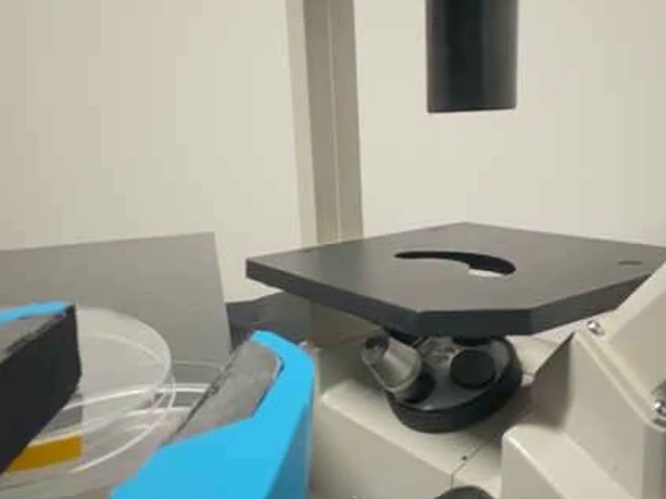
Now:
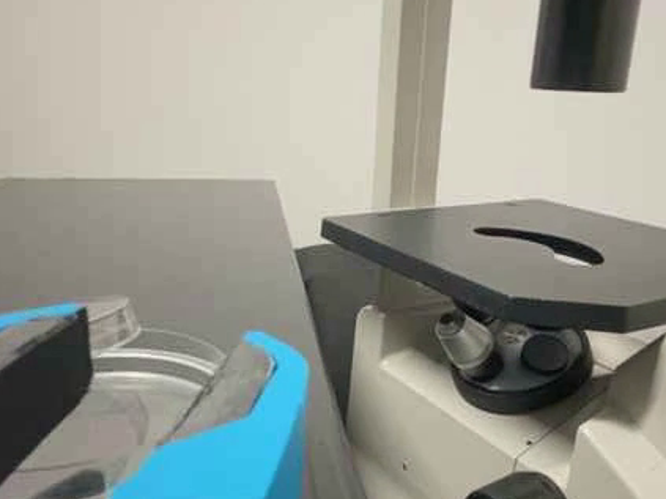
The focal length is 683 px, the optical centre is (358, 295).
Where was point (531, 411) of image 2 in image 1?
[465, 427]
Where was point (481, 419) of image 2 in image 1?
[418, 441]
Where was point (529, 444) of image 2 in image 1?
[465, 459]
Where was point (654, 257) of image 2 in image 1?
[564, 262]
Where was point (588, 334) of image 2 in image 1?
[514, 345]
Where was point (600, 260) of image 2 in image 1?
[512, 270]
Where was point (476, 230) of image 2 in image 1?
[397, 255]
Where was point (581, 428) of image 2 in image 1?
[506, 435]
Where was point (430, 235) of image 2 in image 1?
[353, 264]
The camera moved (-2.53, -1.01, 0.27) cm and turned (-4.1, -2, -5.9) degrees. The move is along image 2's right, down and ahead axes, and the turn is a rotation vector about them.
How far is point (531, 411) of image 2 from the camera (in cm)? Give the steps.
Match in image 1: (465, 427)
Lens distortion: small
Corrected for the turn = (465, 427) rotated by (4.1, 2, 5.9) degrees = (477, 389)
Shift in x = 477 - 531 = -54 px
Pixels from centre = 477 - 358 = 119 px
Depth = (focal length * move right - pixels from centre * move ahead) / shift = (683 * (-2.53) - 119 * 0.27) / (-54) = (-1727.99 - 32.13) / (-54) = -1760.12 / (-54) = 32.6 cm
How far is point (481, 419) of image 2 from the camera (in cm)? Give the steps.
Match in image 1: (418, 441)
Lens distortion: small
Corrected for the turn = (418, 441) rotated by (4.1, 2, 5.9) degrees = (428, 398)
Shift in x = 428 - 481 = -53 px
Pixels from centre = 428 - 358 = 70 px
Depth = (focal length * move right - pixels from centre * move ahead) / shift = (683 * (-2.53) - 70 * 0.27) / (-53) = (-1727.99 - 18.9) / (-53) = -1746.89 / (-53) = 33.0 cm
